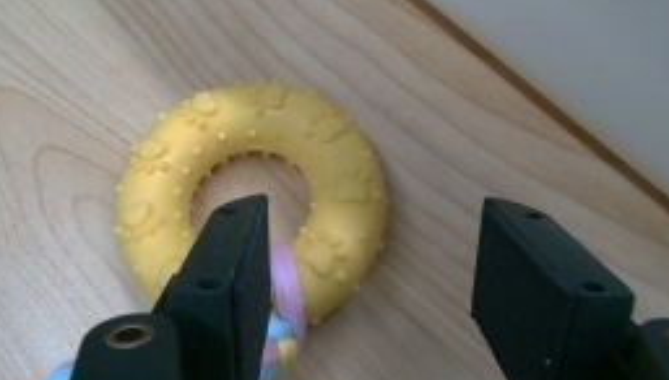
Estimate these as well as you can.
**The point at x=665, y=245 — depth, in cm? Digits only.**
14.9

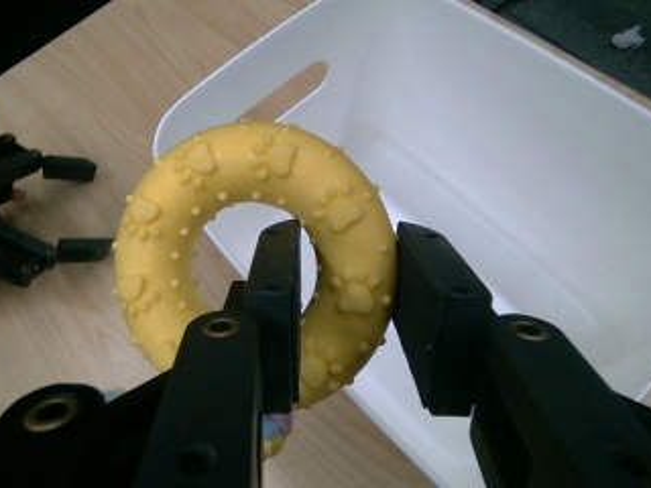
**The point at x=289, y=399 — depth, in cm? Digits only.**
7.8

